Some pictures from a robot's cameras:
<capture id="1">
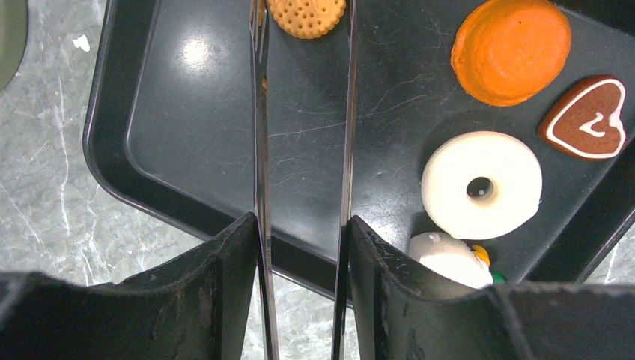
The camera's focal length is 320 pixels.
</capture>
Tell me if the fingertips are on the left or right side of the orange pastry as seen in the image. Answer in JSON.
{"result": "left"}
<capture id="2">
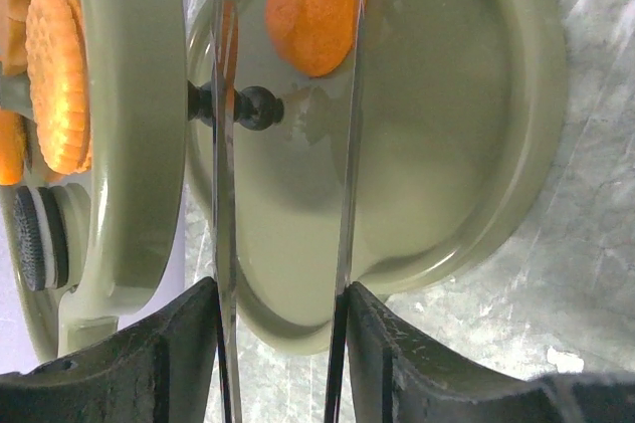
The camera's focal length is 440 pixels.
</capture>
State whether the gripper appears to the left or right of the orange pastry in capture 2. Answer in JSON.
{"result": "right"}
